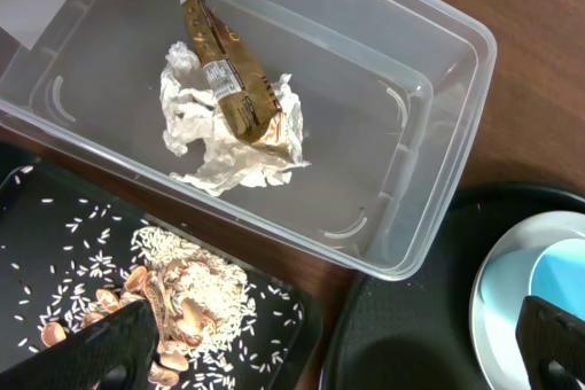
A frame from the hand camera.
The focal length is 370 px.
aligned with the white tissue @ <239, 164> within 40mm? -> no
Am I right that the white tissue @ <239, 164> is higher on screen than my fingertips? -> Yes.
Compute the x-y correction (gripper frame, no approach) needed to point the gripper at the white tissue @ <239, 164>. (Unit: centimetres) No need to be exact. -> Go 7cm left and 3cm down.
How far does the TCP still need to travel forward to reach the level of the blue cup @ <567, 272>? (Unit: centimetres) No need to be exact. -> 16cm along the approach axis.
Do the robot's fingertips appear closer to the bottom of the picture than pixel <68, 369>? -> No.
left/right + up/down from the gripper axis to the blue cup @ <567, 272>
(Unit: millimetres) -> Shift 174mm right and 112mm down.
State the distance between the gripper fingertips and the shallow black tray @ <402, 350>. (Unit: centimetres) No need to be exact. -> The gap is 24cm.
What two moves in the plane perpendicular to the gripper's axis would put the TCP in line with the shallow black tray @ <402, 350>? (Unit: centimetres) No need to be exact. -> Move 5cm right and 18cm down.
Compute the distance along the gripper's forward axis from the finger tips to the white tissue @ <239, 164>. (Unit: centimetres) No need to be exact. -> Roughly 17cm ahead of the tips.
